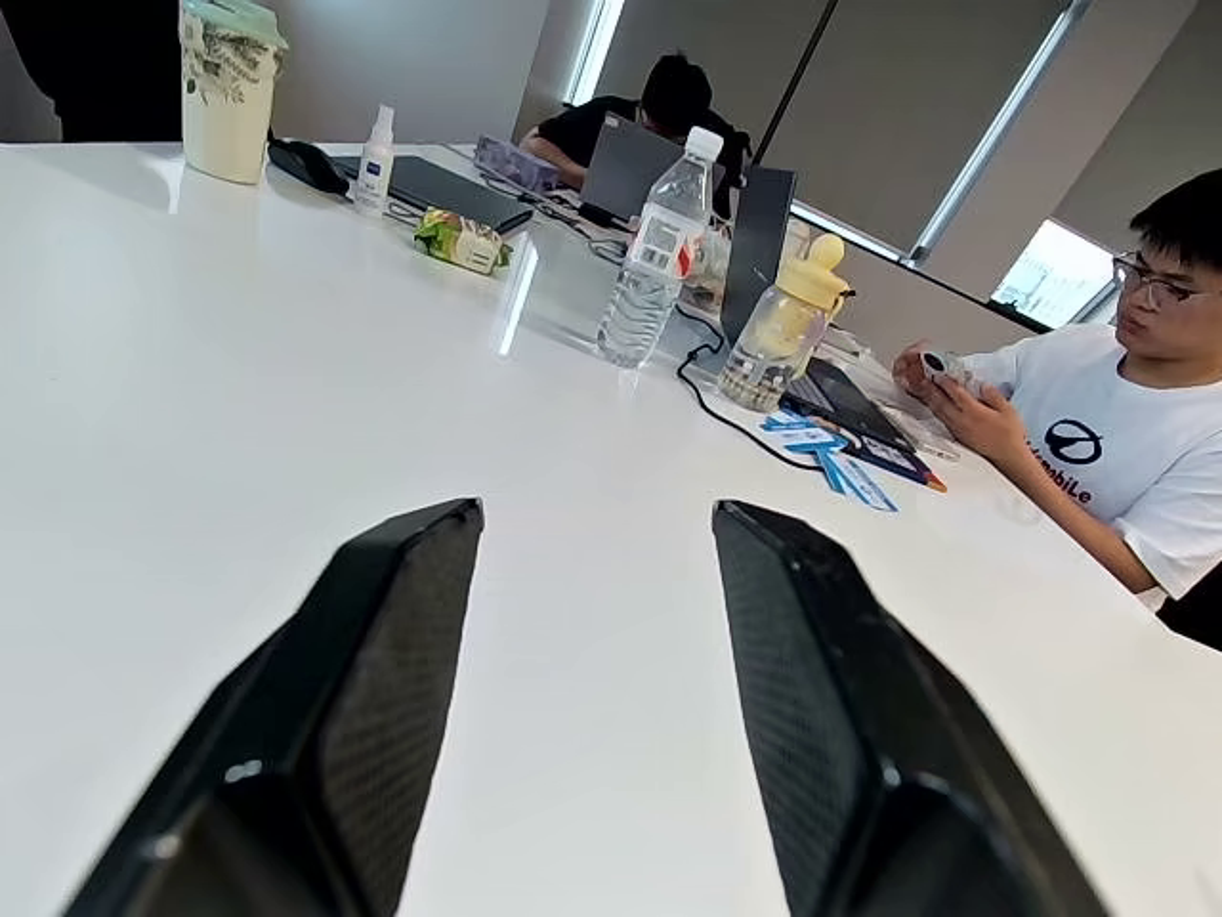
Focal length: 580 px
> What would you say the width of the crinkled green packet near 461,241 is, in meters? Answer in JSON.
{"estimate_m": 0.054}
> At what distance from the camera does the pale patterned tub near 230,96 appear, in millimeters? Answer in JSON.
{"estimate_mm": 563}
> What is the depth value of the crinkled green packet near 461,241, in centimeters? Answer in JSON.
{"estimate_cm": 68.7}
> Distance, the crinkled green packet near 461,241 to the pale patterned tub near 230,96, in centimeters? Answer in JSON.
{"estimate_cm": 24.8}
